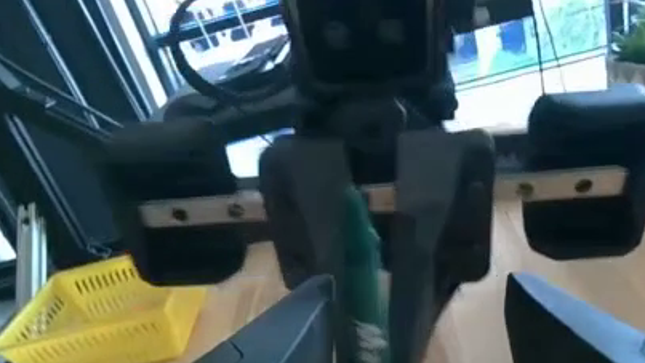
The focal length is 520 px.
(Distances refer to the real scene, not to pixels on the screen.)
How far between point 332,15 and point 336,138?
4.1cm

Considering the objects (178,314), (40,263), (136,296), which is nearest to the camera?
(178,314)

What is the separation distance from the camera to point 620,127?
17.7 centimetres

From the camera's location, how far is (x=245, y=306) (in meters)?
0.48

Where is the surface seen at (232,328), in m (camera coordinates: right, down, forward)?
(-0.077, 0.128, 0.456)

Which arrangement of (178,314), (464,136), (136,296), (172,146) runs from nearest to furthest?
(464,136) → (172,146) → (178,314) → (136,296)

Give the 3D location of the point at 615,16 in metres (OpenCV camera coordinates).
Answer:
(1.367, -0.773, 2.324)

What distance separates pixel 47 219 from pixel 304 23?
0.52 metres

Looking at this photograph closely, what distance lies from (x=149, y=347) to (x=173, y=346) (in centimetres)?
1.9

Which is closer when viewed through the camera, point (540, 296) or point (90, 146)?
point (540, 296)

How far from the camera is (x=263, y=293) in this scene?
49.1cm

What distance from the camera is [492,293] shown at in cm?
39.1

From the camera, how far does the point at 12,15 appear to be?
2.61 meters

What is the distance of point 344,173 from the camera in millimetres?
175

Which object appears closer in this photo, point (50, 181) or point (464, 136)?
point (464, 136)

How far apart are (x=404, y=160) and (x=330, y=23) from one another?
0.05 meters

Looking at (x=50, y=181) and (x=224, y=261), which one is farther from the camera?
(x=50, y=181)

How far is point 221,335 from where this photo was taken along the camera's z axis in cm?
45.4

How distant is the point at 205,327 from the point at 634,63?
0.43 metres

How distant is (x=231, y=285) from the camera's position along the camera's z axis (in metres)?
0.52

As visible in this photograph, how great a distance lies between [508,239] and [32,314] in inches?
16.83

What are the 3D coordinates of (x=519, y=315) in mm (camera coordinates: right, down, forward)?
(37, 25, 93)

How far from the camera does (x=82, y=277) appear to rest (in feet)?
1.73
